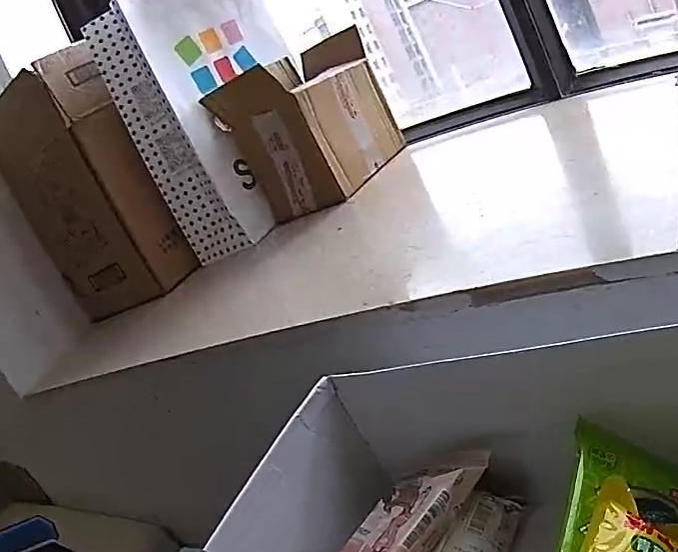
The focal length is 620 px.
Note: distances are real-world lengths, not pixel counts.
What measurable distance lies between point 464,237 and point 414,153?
420 millimetres

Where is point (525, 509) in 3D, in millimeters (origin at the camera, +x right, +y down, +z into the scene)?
(115, 146, 353)

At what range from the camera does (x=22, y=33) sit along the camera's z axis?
0.991 meters

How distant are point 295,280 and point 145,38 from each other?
42.1cm

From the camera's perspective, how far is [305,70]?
3.204ft

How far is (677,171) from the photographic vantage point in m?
0.412

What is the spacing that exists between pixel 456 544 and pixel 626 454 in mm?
110

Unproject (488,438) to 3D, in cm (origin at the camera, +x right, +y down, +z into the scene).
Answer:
(9.0, 9.8, 35.6)

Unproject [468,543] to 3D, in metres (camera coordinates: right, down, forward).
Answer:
(0.071, 0.152, 0.321)

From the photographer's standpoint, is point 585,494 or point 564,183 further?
point 564,183

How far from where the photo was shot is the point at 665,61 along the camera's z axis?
2.389ft

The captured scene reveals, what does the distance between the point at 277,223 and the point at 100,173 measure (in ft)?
0.869

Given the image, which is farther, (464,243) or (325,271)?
(325,271)

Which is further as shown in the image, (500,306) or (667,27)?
(667,27)

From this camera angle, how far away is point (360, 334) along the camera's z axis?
1.502 feet

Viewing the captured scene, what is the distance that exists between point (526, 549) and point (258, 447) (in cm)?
33.7

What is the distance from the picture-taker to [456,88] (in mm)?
929

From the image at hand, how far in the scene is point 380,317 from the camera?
0.441m

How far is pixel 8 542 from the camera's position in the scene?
23.6 cm

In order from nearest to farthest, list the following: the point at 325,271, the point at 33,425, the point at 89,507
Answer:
1. the point at 325,271
2. the point at 33,425
3. the point at 89,507

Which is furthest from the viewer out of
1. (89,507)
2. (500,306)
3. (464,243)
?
(89,507)

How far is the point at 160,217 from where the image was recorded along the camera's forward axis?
85.8cm

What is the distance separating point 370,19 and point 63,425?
2.523 feet
